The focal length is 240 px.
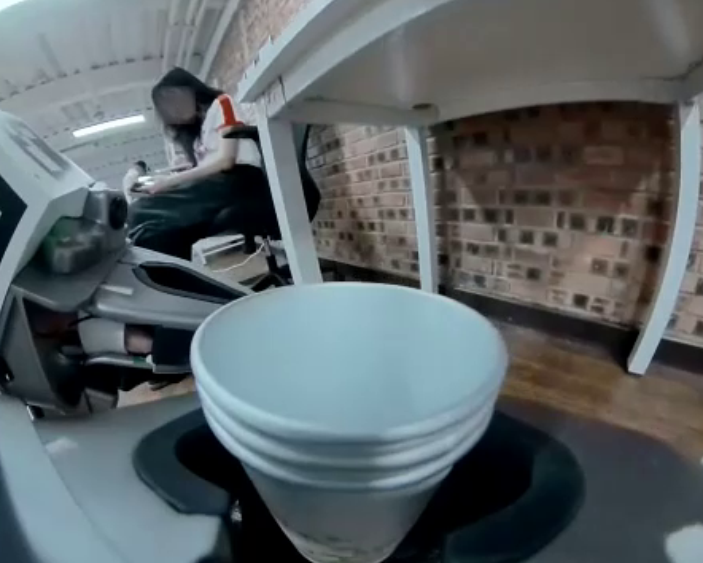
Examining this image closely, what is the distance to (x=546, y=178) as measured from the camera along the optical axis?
481 millimetres

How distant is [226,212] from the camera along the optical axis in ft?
2.446

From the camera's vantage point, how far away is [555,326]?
58.7 cm

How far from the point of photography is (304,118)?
42.3cm

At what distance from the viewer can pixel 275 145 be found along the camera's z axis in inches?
15.15

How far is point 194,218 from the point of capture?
2.286 ft

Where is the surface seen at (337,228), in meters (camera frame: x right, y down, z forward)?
(-0.072, -0.280, 1.242)

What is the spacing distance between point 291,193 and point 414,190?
442 millimetres

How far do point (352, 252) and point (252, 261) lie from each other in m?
1.115

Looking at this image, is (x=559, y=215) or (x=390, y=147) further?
(x=390, y=147)

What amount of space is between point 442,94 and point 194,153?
3.136 feet

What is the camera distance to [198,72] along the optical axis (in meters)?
2.294

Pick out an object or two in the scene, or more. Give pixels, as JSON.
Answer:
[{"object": "cups", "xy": [344, 395]}]

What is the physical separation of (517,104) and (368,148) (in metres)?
0.591

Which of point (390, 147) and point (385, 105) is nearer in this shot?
point (385, 105)

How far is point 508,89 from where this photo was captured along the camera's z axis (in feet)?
1.300

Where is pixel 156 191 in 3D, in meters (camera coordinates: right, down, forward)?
(-0.647, -0.289, 0.641)

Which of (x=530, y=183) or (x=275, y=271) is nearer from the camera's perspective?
(x=530, y=183)
